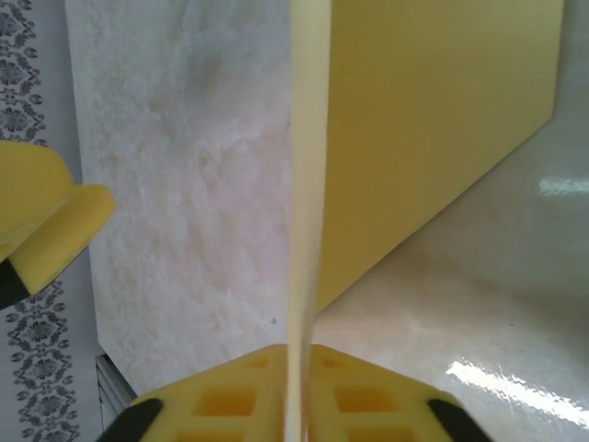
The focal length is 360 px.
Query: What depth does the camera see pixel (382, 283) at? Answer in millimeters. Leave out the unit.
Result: 135
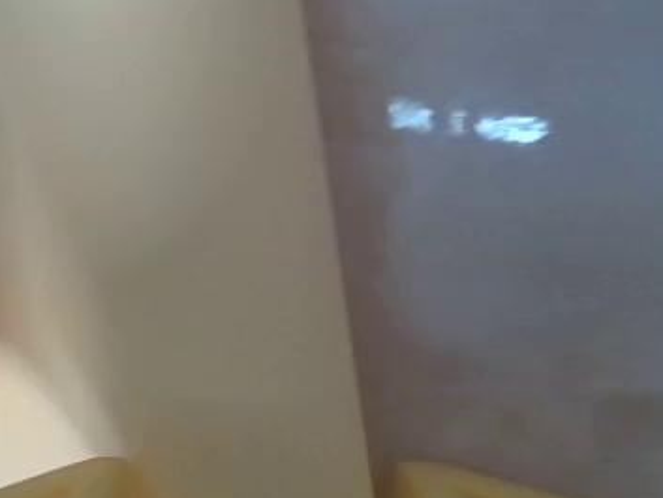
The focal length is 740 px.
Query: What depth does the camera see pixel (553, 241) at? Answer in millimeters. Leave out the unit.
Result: 81
